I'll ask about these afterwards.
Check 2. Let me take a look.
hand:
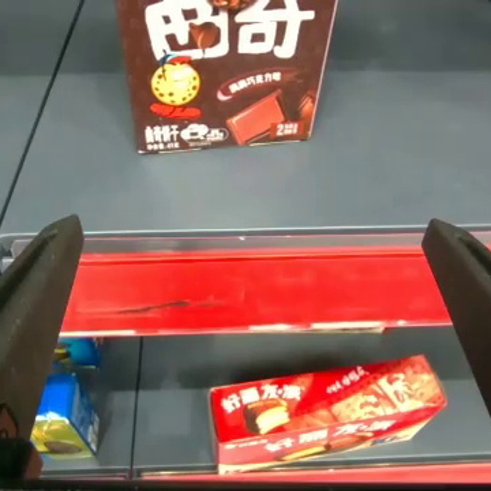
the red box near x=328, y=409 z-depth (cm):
46.2
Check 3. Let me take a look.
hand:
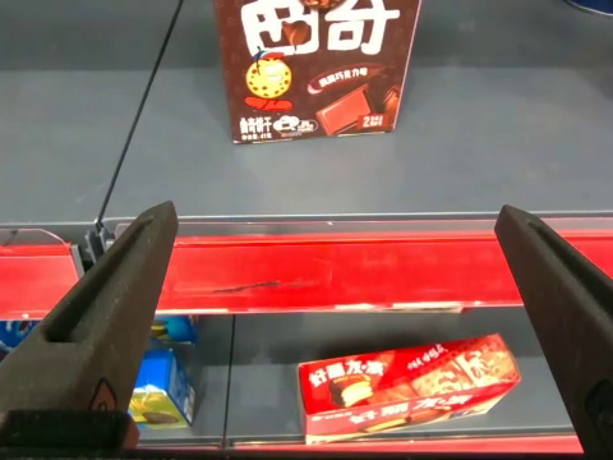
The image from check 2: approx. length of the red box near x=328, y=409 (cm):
24.5
